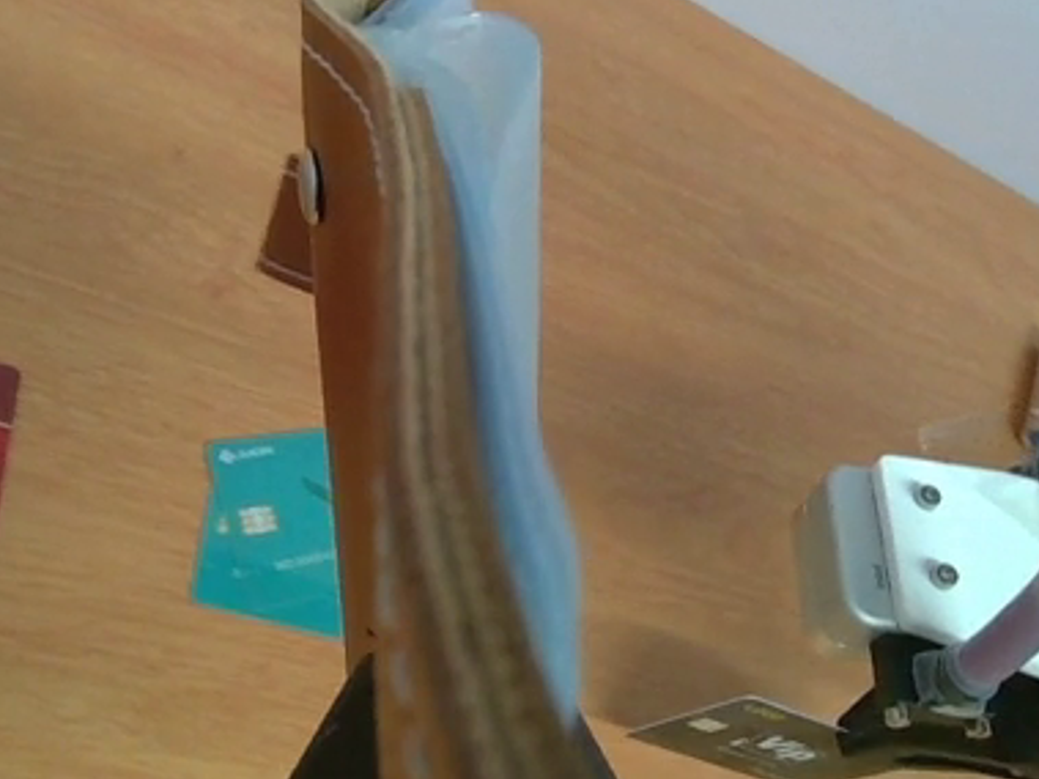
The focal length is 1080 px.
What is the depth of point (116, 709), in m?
0.280
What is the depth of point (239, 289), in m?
0.367
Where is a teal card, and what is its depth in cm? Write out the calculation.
Location: (270, 566)
Endpoints: (253, 437), (268, 617)
Size in pixels = √((268 − 253)² + (617 − 437)²) = 181 px
Actual size ≈ 5.7 cm
Depth = focal length × actual size / size in pixels = 1080 × 5.7 / 181 = 34.0 cm
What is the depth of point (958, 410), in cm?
58.4
